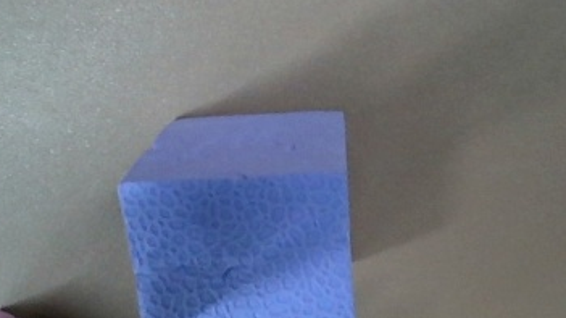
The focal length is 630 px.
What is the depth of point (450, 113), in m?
0.21
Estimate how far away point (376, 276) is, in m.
0.23
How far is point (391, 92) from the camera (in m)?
0.21
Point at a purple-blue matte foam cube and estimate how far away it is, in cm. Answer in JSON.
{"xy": [234, 202], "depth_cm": 15.8}
